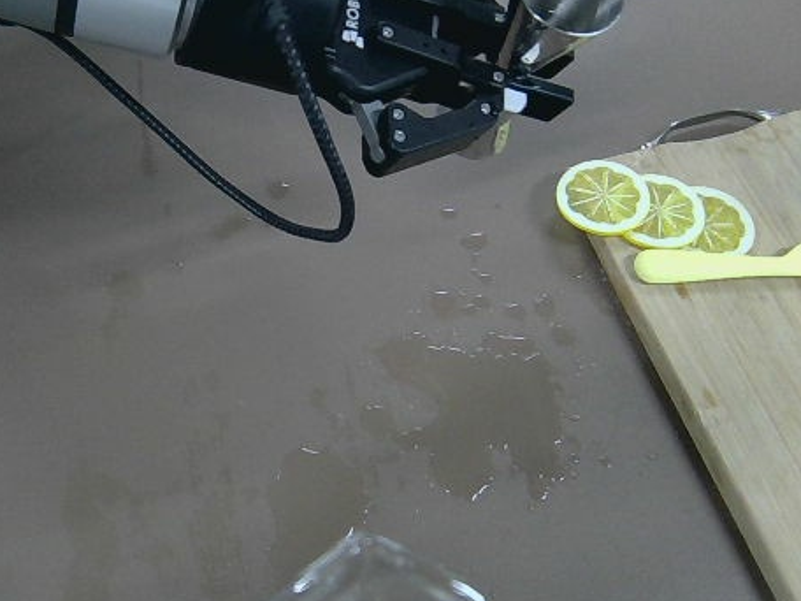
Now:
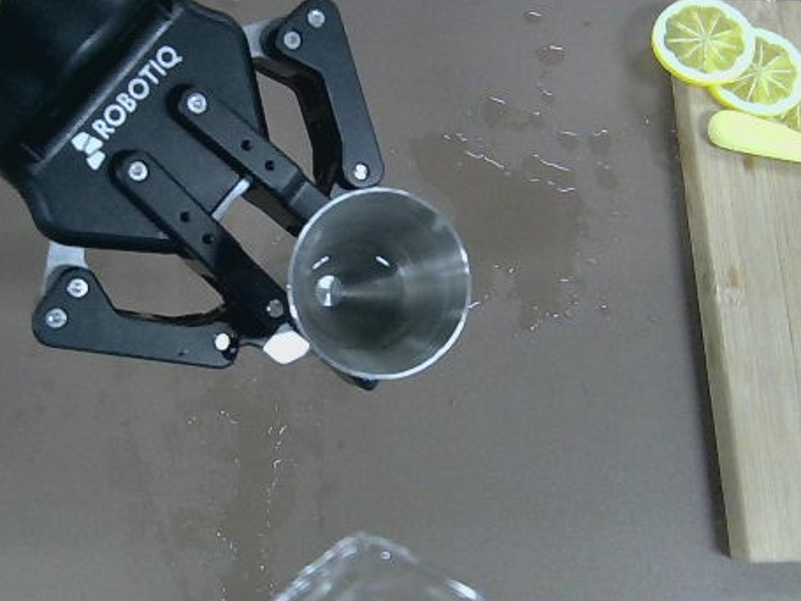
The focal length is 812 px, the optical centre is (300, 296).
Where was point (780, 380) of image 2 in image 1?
[790, 483]
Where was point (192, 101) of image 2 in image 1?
moved
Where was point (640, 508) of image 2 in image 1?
out of view
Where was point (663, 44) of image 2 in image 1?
[569, 208]
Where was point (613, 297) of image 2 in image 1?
[608, 446]
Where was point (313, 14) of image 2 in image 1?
moved
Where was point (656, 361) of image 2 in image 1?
[669, 496]
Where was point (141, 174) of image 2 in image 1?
moved
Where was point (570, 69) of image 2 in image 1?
[495, 249]
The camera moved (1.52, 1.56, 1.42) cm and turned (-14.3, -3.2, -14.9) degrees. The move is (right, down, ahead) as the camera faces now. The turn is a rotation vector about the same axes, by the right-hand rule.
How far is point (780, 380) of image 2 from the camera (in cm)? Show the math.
In image 1: (790, 483)
Lens distortion: small
Corrected for the turn = (790, 483) rotated by (14.3, 3.2, 14.9) degrees = (791, 405)
Parallax in y = 405 - 380 = 25 px
Pixels from centre = 405 - 296 = 109 px
Depth = (focal length * move down - pixels from centre * move ahead) / parallax = (812 * 1.56 - 109 * 1.42) / 25 = (1266.72 - 154.78) / 25 = 1111.94 / 25 = 44.5 cm
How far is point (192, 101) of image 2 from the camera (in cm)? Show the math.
In image 1: it moved, so can't triangulate
Depth by eye ~ 23.0 cm
